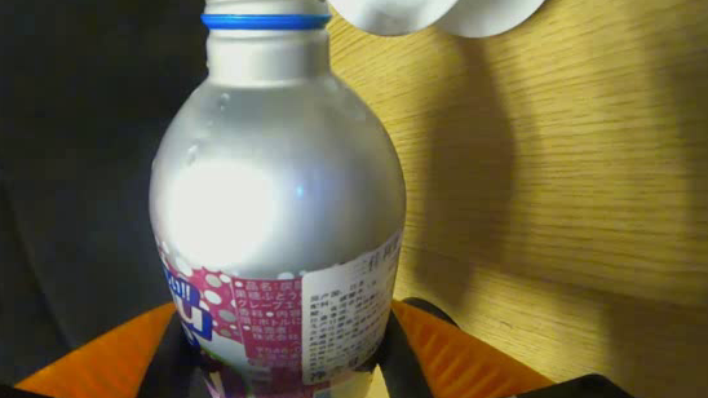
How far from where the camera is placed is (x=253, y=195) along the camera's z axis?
7.6 centimetres

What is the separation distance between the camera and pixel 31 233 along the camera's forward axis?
376mm

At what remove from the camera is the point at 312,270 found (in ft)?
0.272

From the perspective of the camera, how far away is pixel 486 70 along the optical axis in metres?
0.163

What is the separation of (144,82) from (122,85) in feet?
0.096

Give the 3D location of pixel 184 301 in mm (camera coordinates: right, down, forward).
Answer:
(-40, 30, 94)

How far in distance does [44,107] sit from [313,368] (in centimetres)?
46.4

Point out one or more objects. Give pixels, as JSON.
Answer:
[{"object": "wooden table", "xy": [684, 154]}, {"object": "water bottle", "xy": [277, 193]}]

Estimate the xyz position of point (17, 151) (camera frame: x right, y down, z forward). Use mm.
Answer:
(-377, -45, 352)

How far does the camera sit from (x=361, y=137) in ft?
0.282

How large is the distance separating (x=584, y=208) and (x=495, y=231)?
53mm

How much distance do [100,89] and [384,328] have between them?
1.521ft

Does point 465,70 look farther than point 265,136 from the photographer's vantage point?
Yes

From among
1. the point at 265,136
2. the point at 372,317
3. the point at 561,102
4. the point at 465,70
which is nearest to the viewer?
the point at 265,136

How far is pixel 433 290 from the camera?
0.248 m

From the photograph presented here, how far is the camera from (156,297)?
1.539 ft

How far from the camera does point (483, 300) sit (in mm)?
211

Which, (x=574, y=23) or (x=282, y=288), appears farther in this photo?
(x=574, y=23)
